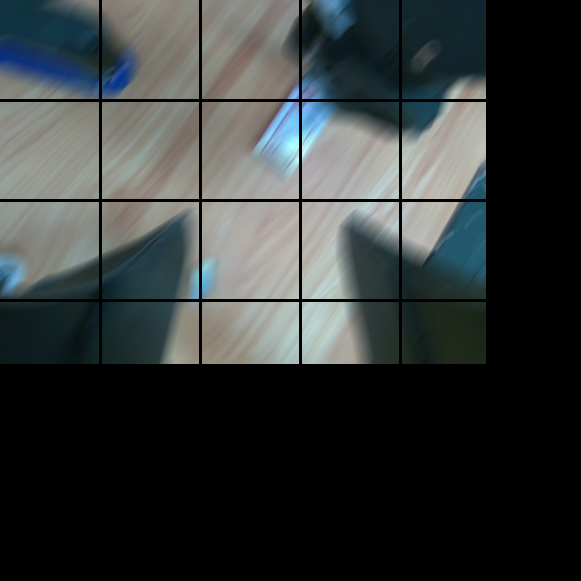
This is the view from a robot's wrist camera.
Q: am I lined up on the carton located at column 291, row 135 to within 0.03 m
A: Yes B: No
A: B
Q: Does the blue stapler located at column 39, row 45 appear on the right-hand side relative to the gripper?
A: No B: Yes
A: A
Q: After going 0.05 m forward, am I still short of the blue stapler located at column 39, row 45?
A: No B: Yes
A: B
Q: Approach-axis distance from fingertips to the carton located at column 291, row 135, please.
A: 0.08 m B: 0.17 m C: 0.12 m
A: C
